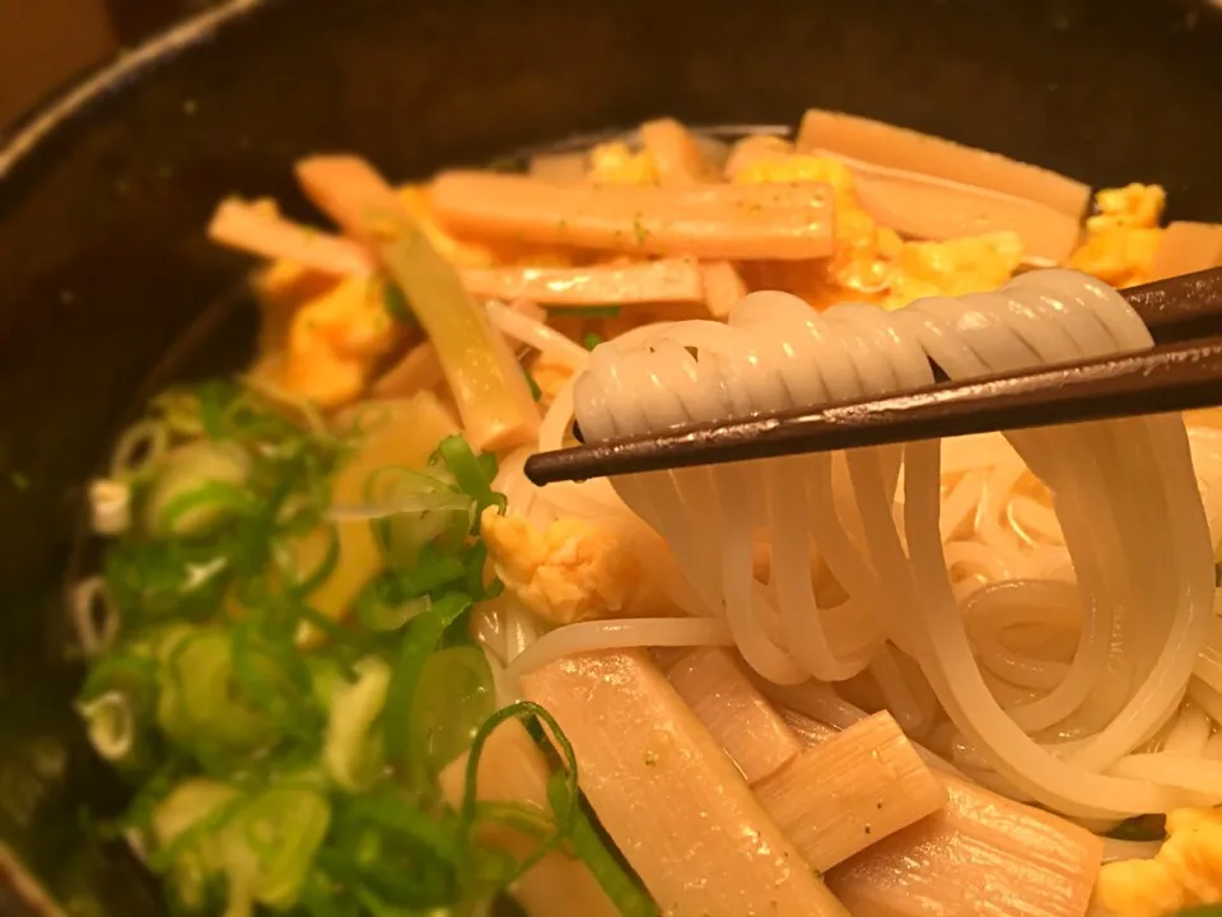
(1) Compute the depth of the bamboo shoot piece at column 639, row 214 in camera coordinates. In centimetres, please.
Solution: Roughly 22.6 cm
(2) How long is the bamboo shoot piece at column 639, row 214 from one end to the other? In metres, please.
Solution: Roughly 0.054 m
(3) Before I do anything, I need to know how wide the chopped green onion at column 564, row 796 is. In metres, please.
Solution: Roughly 0.013 m
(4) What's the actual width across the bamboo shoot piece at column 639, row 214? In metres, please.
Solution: Roughly 0.009 m
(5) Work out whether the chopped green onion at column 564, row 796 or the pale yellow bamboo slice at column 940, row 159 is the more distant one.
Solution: The pale yellow bamboo slice
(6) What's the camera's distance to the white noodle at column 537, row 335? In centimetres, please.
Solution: Roughly 22.2 cm
